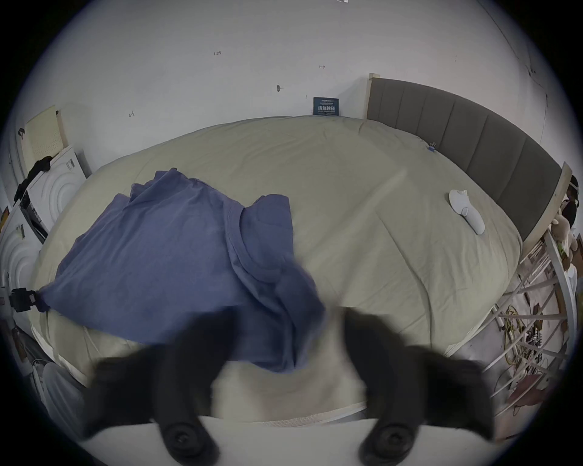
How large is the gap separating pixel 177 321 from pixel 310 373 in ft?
0.496

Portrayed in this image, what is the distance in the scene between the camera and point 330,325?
0.508 feet

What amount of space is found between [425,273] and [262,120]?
93.9 centimetres

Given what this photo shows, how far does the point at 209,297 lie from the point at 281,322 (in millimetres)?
88

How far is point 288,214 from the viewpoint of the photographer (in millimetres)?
256

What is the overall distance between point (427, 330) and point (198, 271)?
0.981 ft

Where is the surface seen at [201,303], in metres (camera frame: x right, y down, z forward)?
(-0.102, 0.080, 0.169)

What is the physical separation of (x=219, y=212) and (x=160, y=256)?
0.117 metres

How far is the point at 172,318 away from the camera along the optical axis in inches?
6.00

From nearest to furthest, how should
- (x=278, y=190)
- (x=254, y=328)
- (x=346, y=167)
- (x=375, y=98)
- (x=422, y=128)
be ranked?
(x=254, y=328), (x=278, y=190), (x=346, y=167), (x=422, y=128), (x=375, y=98)

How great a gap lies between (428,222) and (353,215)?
16.0 cm

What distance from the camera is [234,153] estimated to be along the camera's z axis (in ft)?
1.470

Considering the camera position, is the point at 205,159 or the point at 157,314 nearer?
the point at 157,314

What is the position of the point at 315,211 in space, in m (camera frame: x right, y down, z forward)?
(0.040, -0.035, 0.277)

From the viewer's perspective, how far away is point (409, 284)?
0.187 m

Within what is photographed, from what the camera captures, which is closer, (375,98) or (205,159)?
(205,159)

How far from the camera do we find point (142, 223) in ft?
0.825

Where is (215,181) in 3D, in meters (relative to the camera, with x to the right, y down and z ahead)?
(-0.166, -0.112, 0.342)

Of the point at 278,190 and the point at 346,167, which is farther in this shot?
the point at 346,167

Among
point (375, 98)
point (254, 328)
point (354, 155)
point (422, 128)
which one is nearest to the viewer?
point (254, 328)

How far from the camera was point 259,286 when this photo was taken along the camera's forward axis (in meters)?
0.173

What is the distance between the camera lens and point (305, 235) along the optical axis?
24.5 cm

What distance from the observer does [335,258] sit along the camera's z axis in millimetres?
217
